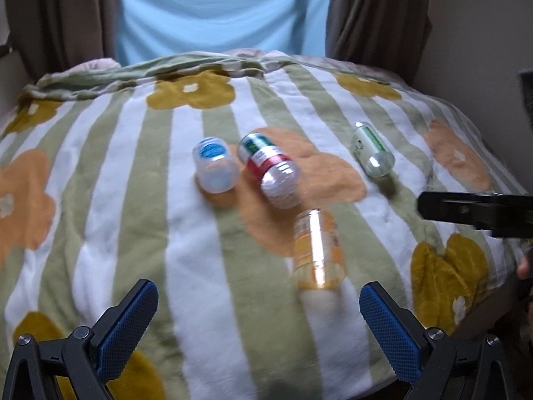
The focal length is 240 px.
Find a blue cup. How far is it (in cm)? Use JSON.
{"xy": [215, 165], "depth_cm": 32.4}
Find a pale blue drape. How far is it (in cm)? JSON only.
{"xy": [221, 14], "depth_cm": 84.9}
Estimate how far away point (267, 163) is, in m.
0.323
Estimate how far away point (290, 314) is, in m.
0.245
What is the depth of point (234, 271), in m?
0.274
